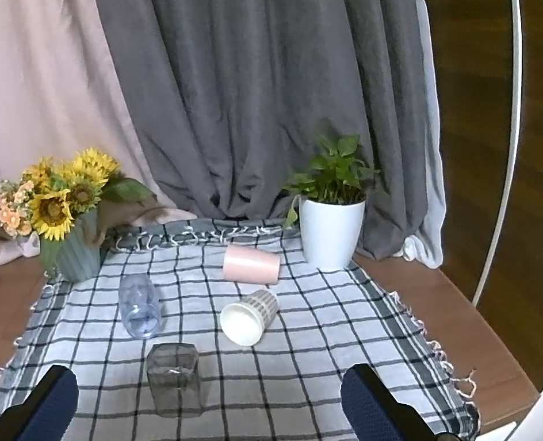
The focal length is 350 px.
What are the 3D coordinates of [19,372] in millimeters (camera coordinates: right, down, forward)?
(-315, 189, 332)

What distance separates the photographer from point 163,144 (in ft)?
2.243

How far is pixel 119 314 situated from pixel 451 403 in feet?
1.775

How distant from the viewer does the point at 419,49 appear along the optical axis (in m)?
0.665

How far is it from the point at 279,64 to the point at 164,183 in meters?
0.357

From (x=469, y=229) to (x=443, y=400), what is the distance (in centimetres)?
41.4

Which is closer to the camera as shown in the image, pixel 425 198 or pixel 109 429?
pixel 109 429

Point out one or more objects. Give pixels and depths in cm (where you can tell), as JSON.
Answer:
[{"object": "white potted plant", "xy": [333, 226], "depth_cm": 66.9}, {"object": "plaid cloth", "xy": [262, 422]}, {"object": "clear bluish cup", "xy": [139, 307]}, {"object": "sunflower vase", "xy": [66, 232]}, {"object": "pink cup", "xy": [253, 264], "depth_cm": 64.8}, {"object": "grey square glass cup", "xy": [176, 387]}]

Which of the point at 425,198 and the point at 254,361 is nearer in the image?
the point at 254,361

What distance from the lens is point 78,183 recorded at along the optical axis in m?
0.569

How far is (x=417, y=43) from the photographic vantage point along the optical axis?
0.659 m

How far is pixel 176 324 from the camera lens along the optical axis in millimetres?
536

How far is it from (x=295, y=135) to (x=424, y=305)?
0.443m

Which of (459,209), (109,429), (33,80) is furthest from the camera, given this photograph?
(459,209)

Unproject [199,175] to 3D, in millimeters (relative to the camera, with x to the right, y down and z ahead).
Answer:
(-148, -97, 728)

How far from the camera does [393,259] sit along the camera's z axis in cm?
81.7

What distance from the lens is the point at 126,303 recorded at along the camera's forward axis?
52.2 cm

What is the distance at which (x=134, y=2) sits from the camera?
20.69 inches
